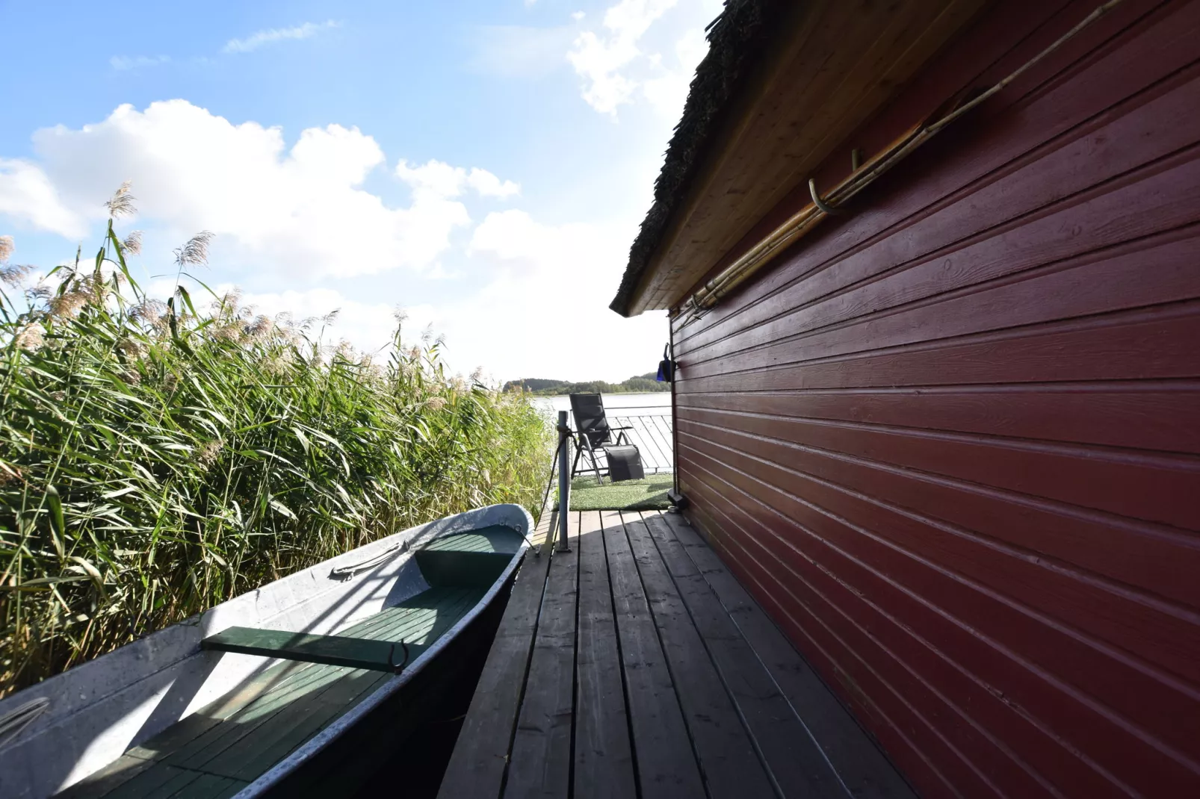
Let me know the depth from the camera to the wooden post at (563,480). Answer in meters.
It's roughly 3.811 meters from the lens.
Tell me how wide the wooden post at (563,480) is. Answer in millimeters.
Best guess: 77 millimeters.
